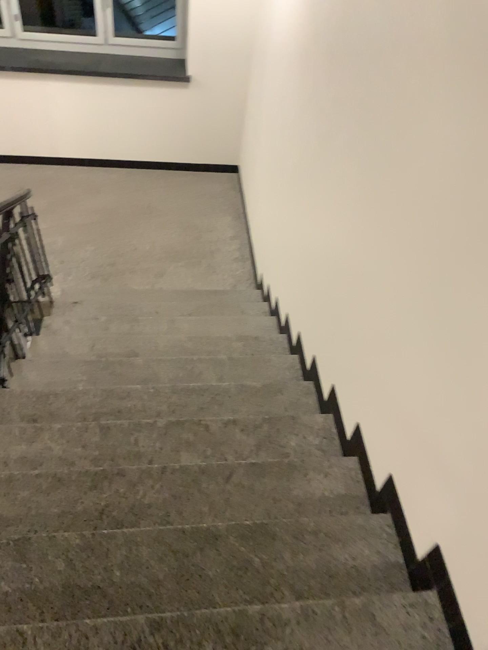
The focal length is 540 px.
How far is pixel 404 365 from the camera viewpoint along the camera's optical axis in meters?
1.76

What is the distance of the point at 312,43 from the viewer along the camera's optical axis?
2.83m

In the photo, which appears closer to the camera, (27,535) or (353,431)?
(27,535)

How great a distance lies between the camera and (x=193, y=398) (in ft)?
8.82

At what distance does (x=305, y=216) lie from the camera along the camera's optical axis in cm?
296

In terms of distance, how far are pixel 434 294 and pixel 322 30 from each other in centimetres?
172

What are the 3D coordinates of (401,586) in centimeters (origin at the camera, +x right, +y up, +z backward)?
(49, -83, -168)

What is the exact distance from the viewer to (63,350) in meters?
3.15

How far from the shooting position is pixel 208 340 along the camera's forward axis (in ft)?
11.0

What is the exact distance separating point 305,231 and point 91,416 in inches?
57.5

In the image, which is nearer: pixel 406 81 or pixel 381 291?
pixel 406 81

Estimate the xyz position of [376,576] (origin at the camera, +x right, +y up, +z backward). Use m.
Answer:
(0.42, -0.81, -1.71)

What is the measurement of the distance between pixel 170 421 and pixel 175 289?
189 cm

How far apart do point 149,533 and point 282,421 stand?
36.4 inches

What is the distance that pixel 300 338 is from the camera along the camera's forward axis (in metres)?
3.16

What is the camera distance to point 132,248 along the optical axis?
486 cm

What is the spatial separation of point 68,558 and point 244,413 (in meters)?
1.10

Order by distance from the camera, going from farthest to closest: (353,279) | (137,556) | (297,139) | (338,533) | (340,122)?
(297,139)
(340,122)
(353,279)
(338,533)
(137,556)

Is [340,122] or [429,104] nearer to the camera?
[429,104]

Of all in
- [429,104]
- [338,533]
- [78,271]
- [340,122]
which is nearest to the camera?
[429,104]

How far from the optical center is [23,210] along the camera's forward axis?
12.0 feet

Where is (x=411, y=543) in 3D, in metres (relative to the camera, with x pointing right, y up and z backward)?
(0.52, -0.69, -1.67)

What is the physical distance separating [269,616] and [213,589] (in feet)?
0.75
